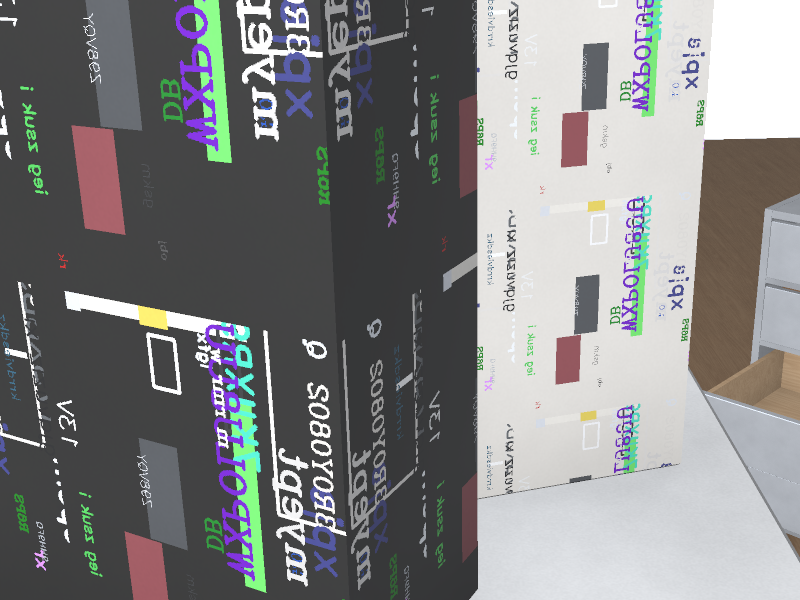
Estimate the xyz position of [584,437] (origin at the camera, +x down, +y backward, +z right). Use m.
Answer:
(0.038, -0.306, 0.051)

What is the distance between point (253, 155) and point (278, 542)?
0.248 feet

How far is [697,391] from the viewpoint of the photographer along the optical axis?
36.5cm

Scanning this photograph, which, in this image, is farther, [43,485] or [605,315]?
[605,315]

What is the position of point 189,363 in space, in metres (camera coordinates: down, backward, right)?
(0.012, -0.207, -0.040)

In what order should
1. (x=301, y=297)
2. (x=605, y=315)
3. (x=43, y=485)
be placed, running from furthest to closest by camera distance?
(x=605, y=315) → (x=43, y=485) → (x=301, y=297)

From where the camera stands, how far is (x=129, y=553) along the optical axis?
0.769 feet

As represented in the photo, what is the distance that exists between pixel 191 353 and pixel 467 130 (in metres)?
0.070

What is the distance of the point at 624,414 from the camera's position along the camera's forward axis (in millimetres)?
307

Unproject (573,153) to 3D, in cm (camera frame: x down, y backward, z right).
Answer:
(-3.7, -27.7, 4.4)

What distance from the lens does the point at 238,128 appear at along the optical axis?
0.604ft

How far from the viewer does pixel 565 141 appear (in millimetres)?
275

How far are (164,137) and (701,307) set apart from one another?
2.891 meters

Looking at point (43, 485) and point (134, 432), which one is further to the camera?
point (43, 485)

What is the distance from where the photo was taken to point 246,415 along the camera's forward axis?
204 millimetres

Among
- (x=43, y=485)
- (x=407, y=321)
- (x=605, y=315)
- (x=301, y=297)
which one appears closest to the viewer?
(x=301, y=297)

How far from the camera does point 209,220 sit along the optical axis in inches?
7.62

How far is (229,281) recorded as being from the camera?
19.6 centimetres

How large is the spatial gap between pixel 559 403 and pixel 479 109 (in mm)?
85

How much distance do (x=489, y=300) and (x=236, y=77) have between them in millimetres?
120

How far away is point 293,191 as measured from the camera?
0.599ft

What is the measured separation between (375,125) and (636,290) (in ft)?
0.422
